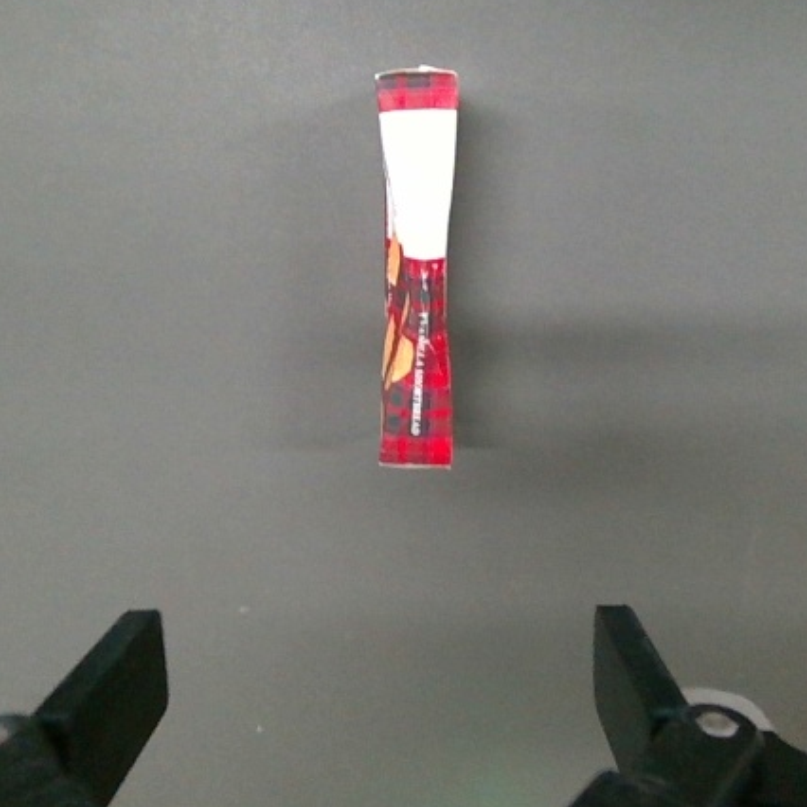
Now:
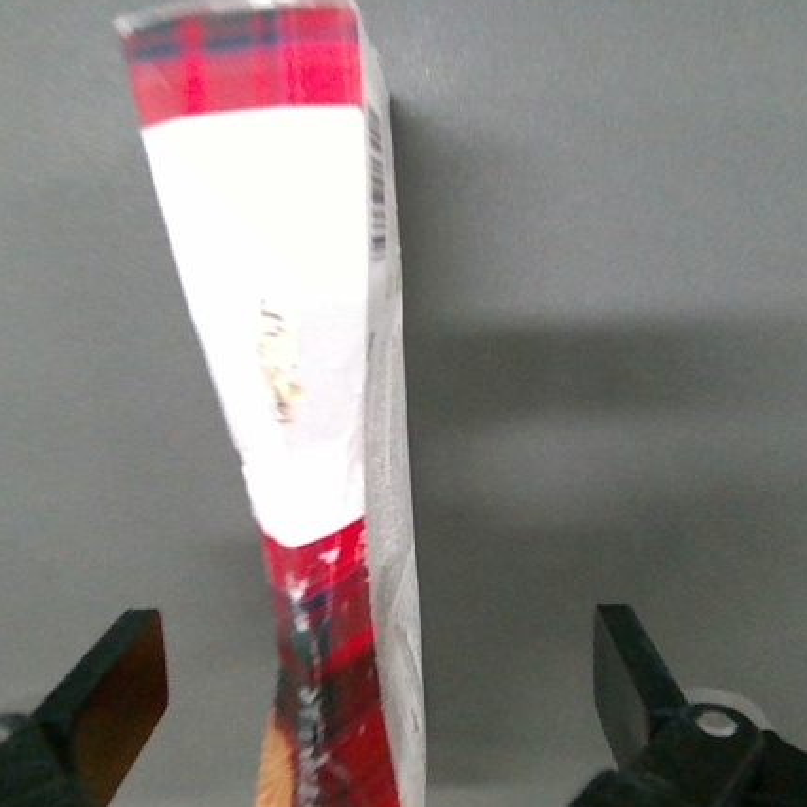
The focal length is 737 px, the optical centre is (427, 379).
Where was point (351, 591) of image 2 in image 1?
[438, 280]
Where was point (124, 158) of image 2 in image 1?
[314, 111]
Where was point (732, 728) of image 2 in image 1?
on the gripper
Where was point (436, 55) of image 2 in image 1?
[470, 70]
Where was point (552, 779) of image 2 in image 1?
[508, 443]
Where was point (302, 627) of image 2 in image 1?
[422, 288]
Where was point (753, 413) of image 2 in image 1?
[613, 253]
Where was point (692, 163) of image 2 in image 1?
[588, 128]
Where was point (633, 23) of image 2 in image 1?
[563, 60]
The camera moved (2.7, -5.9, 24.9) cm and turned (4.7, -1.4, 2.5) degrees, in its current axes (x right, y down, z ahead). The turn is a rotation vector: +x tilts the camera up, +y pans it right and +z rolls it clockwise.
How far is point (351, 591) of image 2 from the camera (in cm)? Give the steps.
Match in image 1: (438, 280)
Lens distortion: small
With the camera's turn undone = (438, 280) rotated by (-4.7, 1.4, -2.5) degrees = (453, 340)
Parallax in y = 340 - 591 = -251 px
Pixels from centre = 340 - 379 = -39 px
Depth = (focal length * move down - pixels from centre * move ahead) / parallax = (737 * (-5.9) - (-39) * 24.9) / (-251) = (-4348.3 - (-971.1)) / (-251) = -3377.2 / (-251) = 13.5 cm
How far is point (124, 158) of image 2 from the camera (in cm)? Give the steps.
Match in image 1: (314, 111)
Lens distortion: small
With the camera's turn undone = (314, 111) rotated by (-4.7, 1.4, -2.5) degrees = (325, 183)
Parallax in x = 325 - 124 = 201 px
Pixels from centre = 325 - 427 = -102 px
Depth = (focal length * move right - pixels from centre * move ahead) / parallax = (737 * 2.7 - (-102) * 24.9) / 201 = (1989.9 - (-2539.8)) / 201 = 4529.7 / 201 = 22.5 cm
